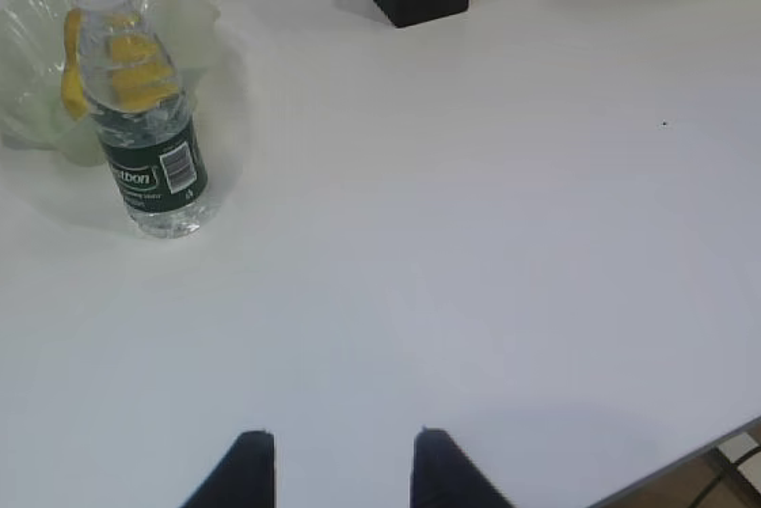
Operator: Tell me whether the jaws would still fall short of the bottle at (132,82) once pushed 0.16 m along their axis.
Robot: Yes.
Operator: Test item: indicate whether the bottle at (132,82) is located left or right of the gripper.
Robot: Left, judging by the image.
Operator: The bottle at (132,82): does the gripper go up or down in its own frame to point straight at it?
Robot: It's up in the gripper's frame.
